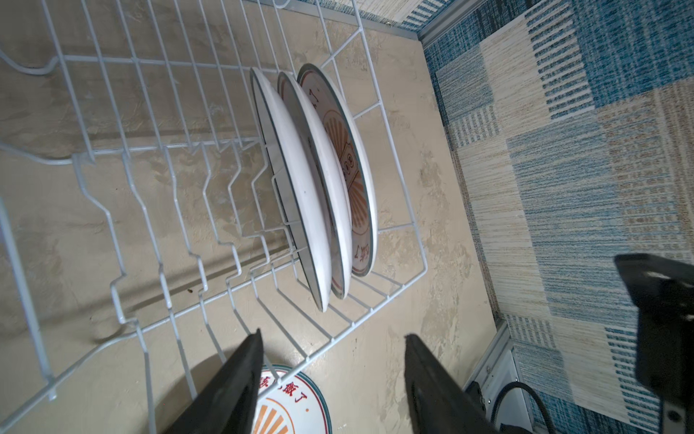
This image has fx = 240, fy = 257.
To land the fingertips on the round white plate at 316,142, translate the gripper 8mm left, 56mm up and 86mm forward.
